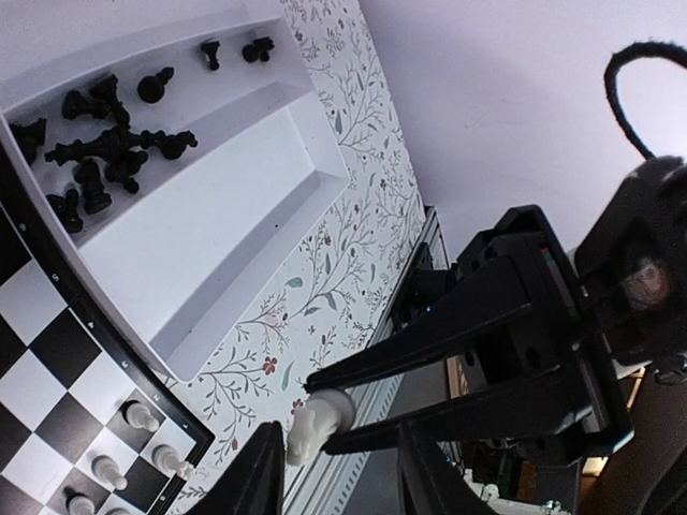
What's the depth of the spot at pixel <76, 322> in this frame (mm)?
158 mm.

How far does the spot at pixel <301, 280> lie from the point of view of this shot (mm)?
358 mm.

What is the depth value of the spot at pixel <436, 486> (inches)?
2.4 in.

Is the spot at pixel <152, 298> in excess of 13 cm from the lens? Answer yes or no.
Yes.

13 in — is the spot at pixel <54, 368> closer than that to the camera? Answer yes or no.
Yes.

